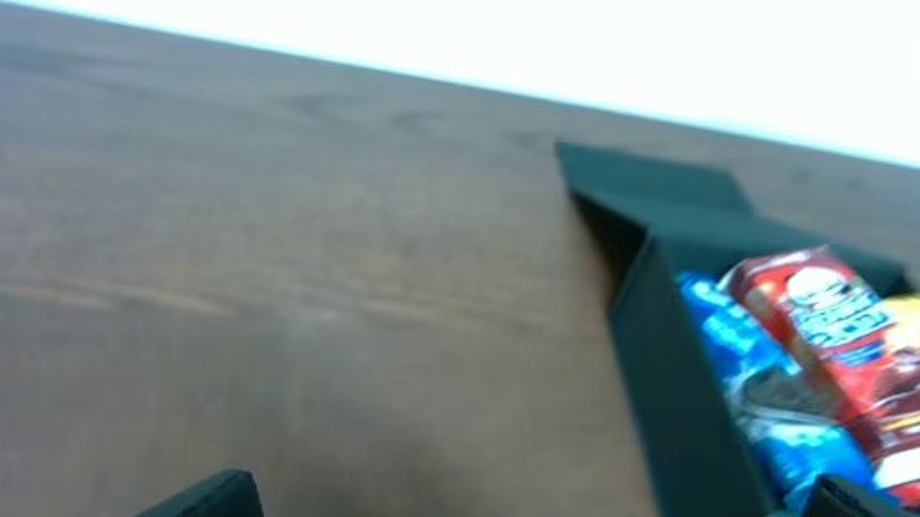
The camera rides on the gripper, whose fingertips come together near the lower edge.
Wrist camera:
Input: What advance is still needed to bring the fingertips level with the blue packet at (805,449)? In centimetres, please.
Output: Still 12.3 centimeters.
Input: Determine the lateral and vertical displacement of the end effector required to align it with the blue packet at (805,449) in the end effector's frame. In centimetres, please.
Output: To center the blue packet at (805,449) on the tool axis, the gripper moves 11.8 centimeters right and 9.5 centimeters down.
